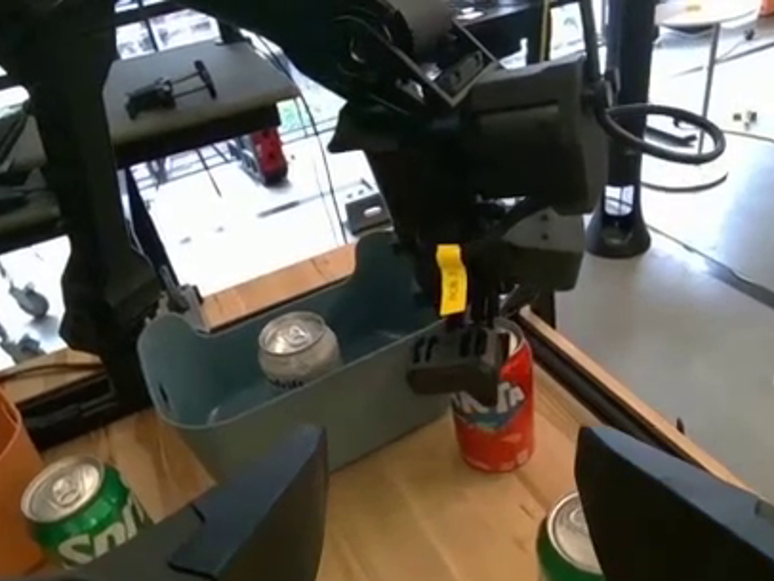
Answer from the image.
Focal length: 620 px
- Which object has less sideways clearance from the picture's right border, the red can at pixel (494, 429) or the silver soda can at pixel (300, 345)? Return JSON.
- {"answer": "the red can"}
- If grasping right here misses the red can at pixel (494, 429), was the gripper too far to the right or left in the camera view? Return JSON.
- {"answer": "left"}
